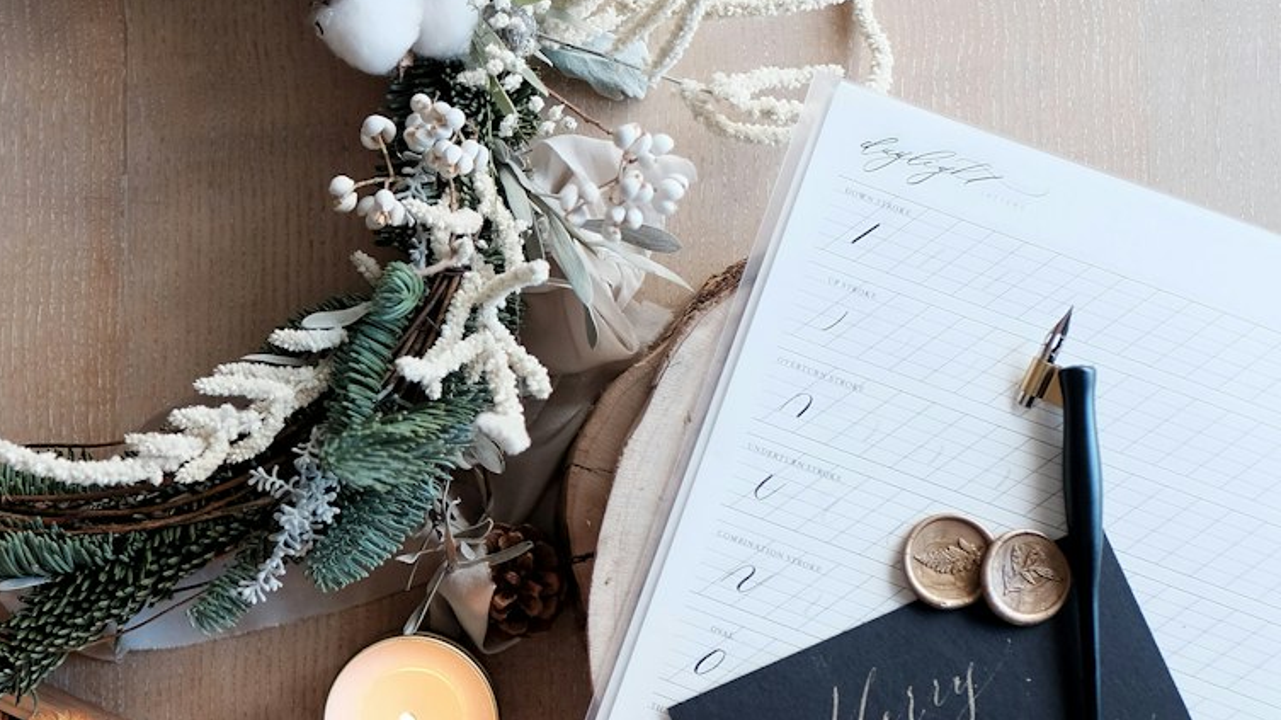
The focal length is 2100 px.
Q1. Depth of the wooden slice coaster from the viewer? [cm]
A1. It's 64.5 centimeters away.

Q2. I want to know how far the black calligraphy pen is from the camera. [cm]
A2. 62.0 centimeters, roughly.

